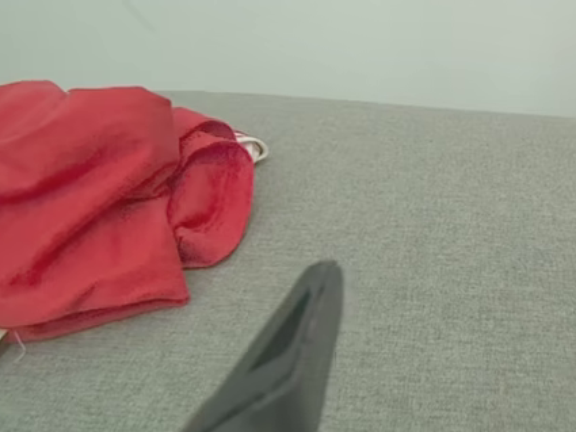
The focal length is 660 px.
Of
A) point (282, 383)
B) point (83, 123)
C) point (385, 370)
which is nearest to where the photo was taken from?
point (282, 383)

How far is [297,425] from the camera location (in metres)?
0.09

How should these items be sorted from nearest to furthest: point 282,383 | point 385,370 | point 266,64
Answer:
point 282,383 → point 385,370 → point 266,64

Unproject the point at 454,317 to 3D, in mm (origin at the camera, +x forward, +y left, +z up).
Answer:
(260, -67, -41)

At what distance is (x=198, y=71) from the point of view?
0.70m

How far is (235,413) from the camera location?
7.9cm

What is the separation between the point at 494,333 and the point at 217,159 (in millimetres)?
165

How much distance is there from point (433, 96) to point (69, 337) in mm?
458

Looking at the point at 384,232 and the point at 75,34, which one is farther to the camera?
the point at 75,34

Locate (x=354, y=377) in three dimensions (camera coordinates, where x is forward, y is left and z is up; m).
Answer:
(0.243, -0.024, -0.060)

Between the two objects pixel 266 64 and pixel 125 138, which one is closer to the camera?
pixel 125 138

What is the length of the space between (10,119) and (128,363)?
144 mm

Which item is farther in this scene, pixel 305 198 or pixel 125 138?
pixel 305 198

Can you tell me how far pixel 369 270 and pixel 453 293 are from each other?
4.0cm

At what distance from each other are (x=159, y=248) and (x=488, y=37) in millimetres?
436

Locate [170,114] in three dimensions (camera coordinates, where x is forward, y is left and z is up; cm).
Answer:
(32.2, 5.0, 4.5)

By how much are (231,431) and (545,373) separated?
0.608ft

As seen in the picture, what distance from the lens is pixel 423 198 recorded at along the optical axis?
0.34 m

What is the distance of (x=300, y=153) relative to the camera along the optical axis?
408mm

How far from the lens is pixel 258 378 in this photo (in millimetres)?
83

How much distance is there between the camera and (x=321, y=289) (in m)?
0.10

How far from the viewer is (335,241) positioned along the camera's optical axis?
1.031 ft

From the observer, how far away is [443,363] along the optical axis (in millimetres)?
241
